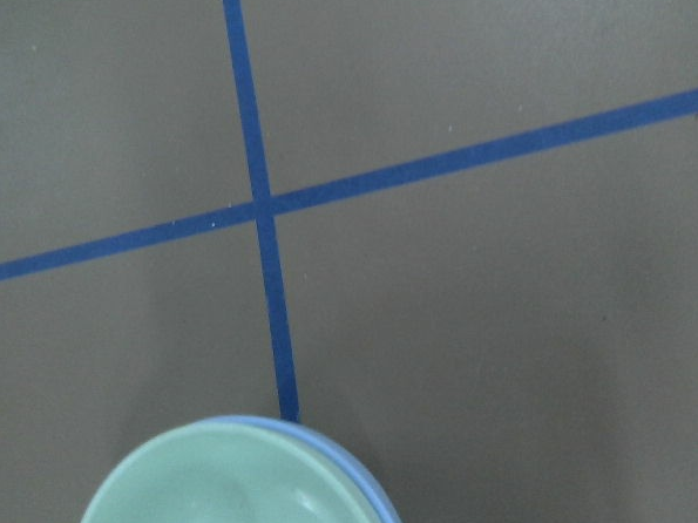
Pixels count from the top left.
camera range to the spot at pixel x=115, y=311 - 28.9 centimetres
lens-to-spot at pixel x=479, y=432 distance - 23.5 centimetres
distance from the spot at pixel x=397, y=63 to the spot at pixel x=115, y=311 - 19.4 centimetres
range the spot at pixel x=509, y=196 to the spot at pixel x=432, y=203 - 3.5 centimetres
